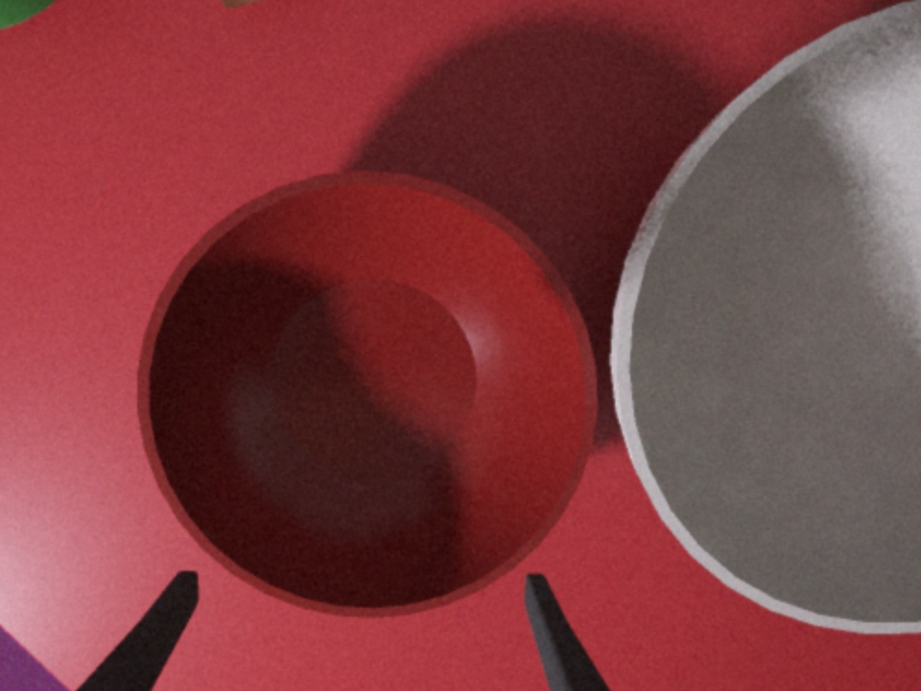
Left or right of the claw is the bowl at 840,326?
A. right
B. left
A. right
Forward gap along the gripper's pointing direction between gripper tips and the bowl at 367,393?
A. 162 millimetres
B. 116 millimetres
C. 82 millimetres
C. 82 millimetres
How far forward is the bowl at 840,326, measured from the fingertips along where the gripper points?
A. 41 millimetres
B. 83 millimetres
B. 83 millimetres
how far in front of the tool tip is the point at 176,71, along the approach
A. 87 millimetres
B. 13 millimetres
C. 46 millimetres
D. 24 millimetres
A. 87 millimetres
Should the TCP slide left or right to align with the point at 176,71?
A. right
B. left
B. left
